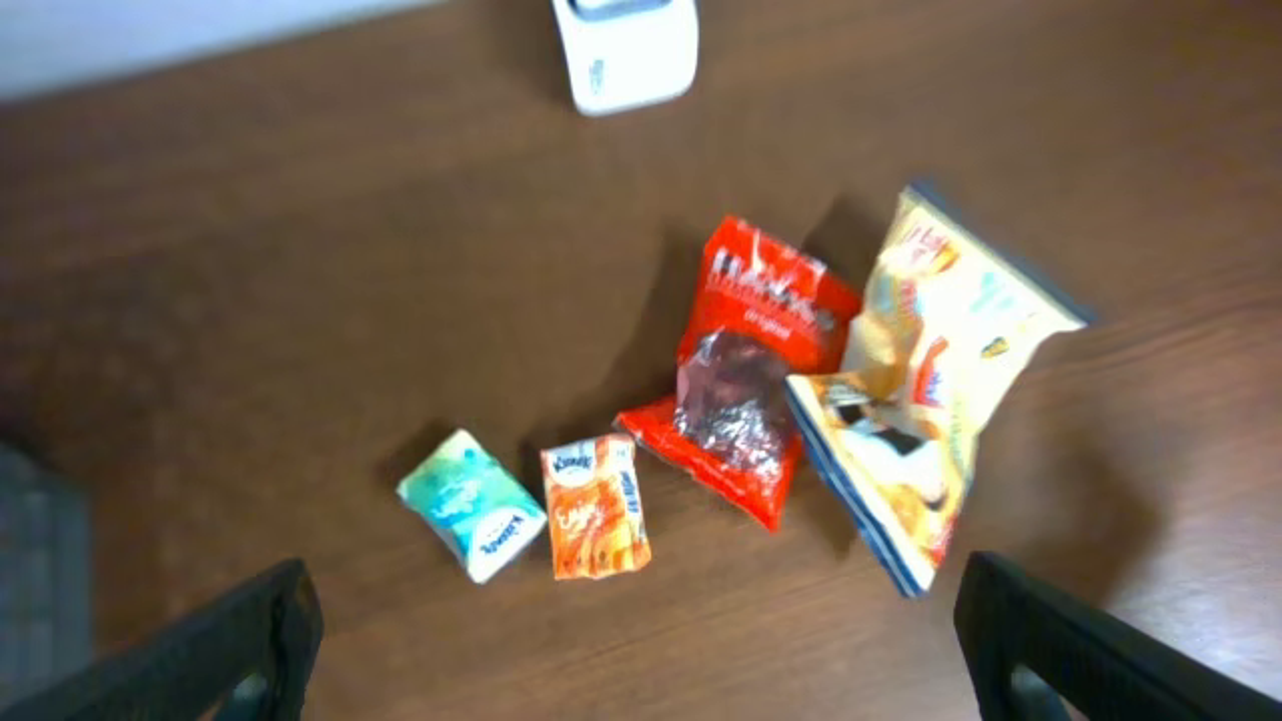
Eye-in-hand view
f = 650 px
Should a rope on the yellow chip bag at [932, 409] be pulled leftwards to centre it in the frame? Yes.
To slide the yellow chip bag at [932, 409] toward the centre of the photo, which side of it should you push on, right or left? Right.
